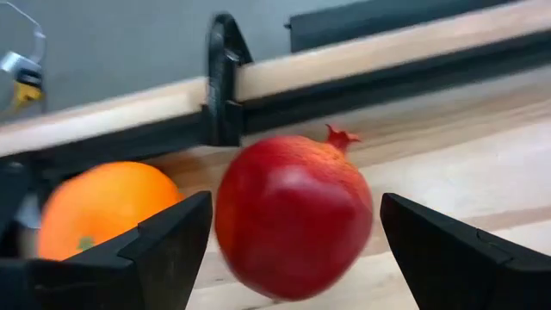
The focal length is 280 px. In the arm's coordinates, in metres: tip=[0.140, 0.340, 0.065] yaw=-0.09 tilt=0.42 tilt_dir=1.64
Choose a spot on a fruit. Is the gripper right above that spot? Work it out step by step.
Fruit: at (293, 225)
Where the gripper would land: (302, 204)
Gap right in the image ≈ -0.003 m
Gap up in the image ≈ -0.008 m
Image right, in the arm's axes = (cos(yaw), sin(yaw)) = (cos(-0.09), sin(-0.09)) = (0.996, -0.090)
Image up, in the arm's axes = (-sin(yaw), cos(yaw)) = (0.090, 0.996)
Move = gap right × image right + gap up × image up = -0.003 × (0.996, -0.090) + (-0.008) × (0.090, 0.996) = (-0.004, -0.008) m
New position = tip + move = (0.140, 0.340) + (-0.004, -0.008) = (0.136, 0.332) m
Distance to move = √((-0.004)² + (-0.008)²) = 0.009 m
Lined up (within 0.02 m)? 0.009 < 0.02, so yes
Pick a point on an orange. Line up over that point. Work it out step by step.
Orange: at (98, 207)
Where the gripper would land: (302, 204)
Gap right in the image ≈ -0.099 m
Gap up in the image ≈ -0.003 m
Image right, in the arm's axes = (cos(yaw), sin(yaw)) = (cos(-0.09), sin(-0.09)) = (0.996, -0.090)
Image up, in the arm's axes = (-sin(yaw), cos(yaw)) = (0.090, 0.996)
Move = gap right × image right + gap up × image up = -0.099 × (0.996, -0.090) + (-0.003) × (0.090, 0.996) = (-0.099, 0.006) m
New position = tip + move = (0.140, 0.340) + (-0.099, 0.006) = (0.041, 0.346) m
Distance to move = √((-0.099)² + 0.006²) = 0.099 m
Lined up before the move (within 0.02 m)? 0.099 ≥ 0.02, so no
